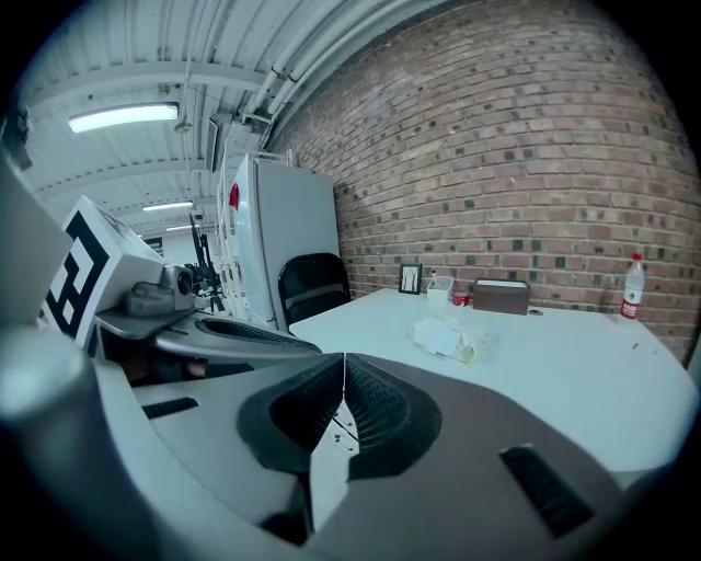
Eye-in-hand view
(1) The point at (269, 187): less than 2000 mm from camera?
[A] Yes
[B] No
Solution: [A]
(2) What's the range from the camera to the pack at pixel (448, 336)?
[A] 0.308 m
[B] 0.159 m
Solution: [A]
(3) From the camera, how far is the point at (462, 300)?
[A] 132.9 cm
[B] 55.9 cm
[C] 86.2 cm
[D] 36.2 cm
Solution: [B]
